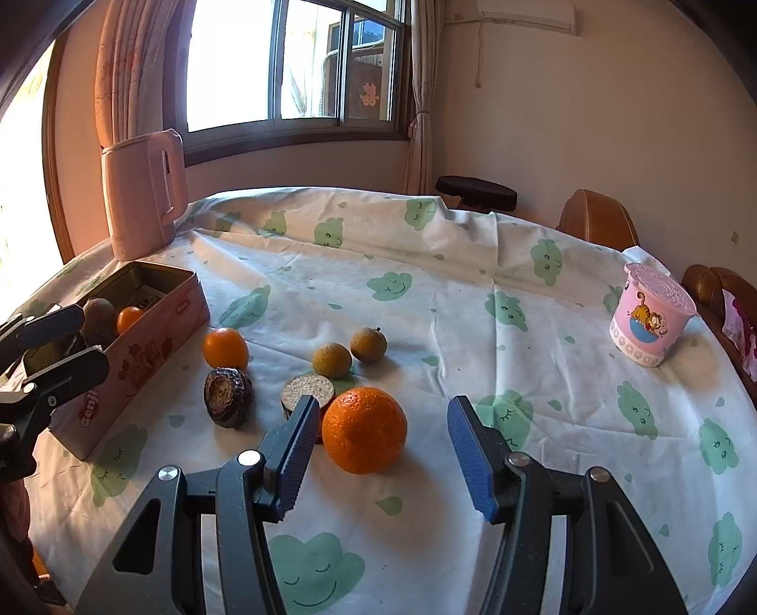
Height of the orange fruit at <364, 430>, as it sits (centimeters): 3.9
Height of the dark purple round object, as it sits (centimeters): 2.5
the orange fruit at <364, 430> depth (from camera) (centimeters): 13.2
